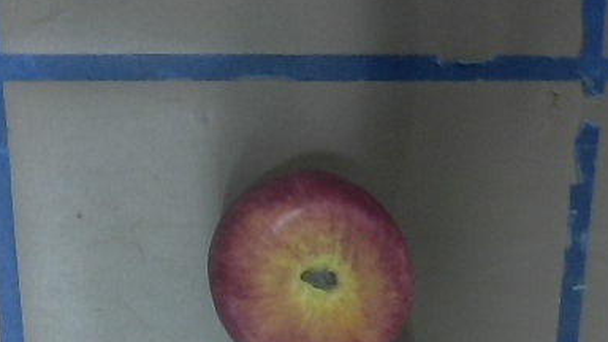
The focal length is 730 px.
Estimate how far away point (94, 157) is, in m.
0.294
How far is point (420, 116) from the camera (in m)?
0.297
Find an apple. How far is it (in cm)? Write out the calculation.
Location: (309, 257)
Opposite edges: (215, 307), (404, 244)
Apparent size = sqrt((404 - 215)^2 + (307 - 244)^2) = 199 px
Actual size ≈ 6.8 cm
Depth = focal length * actual size / apparent size = 730 * 6.8 / 199 = 24.9 cm
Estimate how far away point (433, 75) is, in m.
0.293
